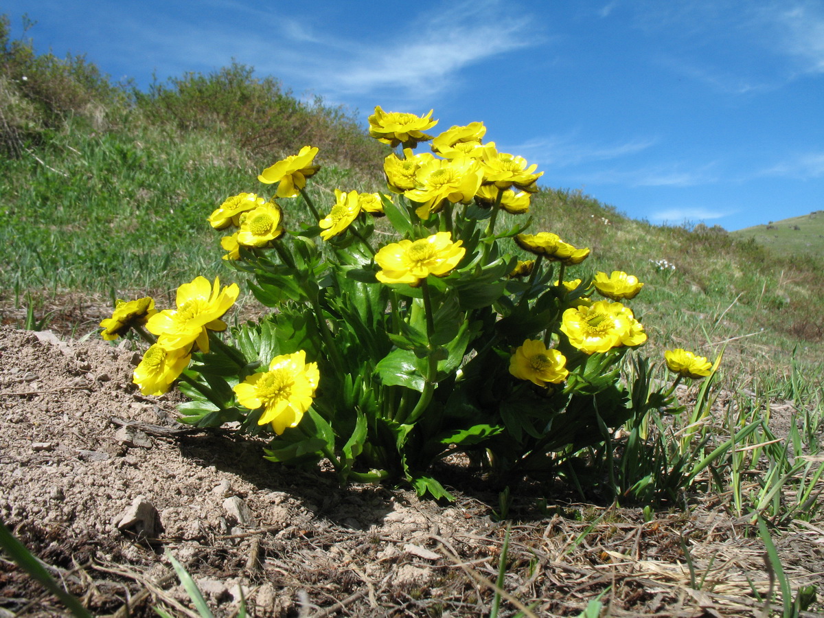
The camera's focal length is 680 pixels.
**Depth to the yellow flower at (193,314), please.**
approximately 26.9cm

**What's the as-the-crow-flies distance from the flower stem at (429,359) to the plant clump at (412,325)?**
approximately 2.7cm

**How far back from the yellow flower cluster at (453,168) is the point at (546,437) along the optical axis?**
approximately 6.7cm

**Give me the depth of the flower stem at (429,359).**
approximately 27.8cm

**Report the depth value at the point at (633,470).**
approximately 35.1cm

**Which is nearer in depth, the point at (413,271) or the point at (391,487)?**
the point at (413,271)

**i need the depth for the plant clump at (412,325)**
approximately 30.0cm

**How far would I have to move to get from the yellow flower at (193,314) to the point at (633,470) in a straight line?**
approximately 23.0cm

